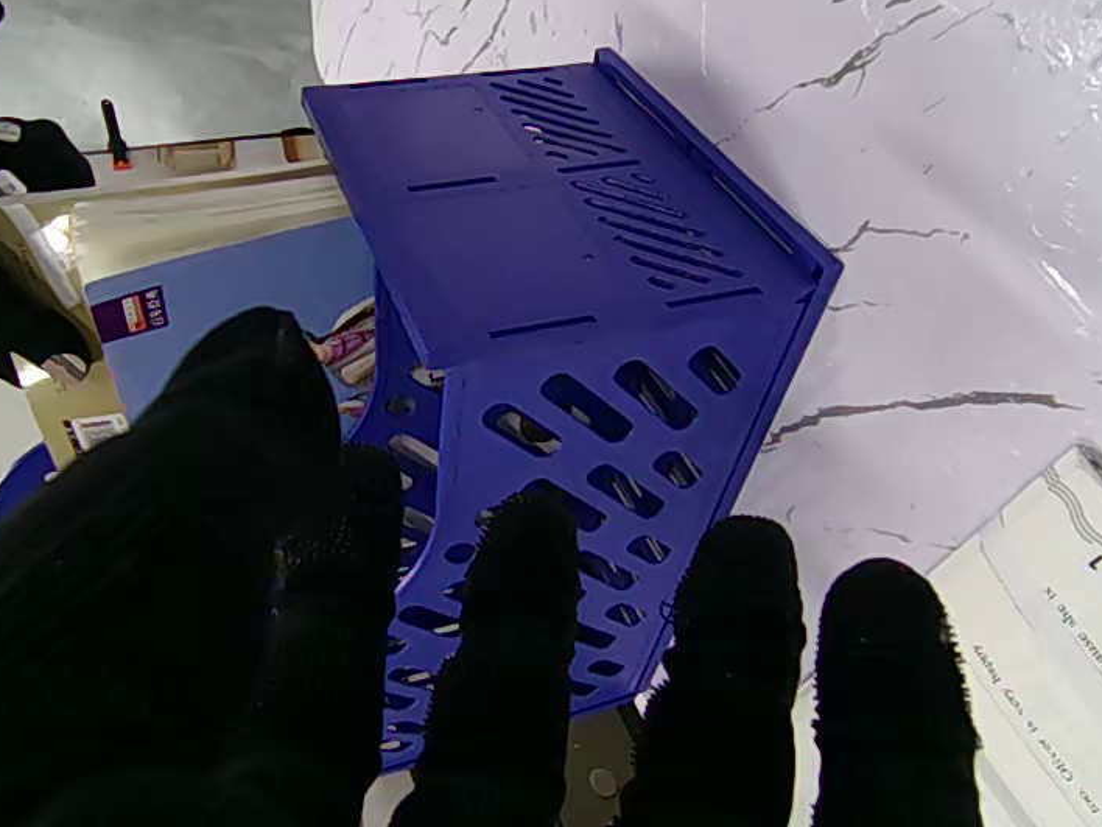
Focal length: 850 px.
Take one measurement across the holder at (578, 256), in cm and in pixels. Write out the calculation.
Actual span ≈ 28.6 cm
Edge pixels: (559, 65), (634, 690)
Span in pixels = sqrt((634 - 559)^2 + (690 - 65)^2) = 629 px
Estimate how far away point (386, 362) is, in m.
0.33
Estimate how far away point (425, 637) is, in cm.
32.3
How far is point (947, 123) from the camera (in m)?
0.21
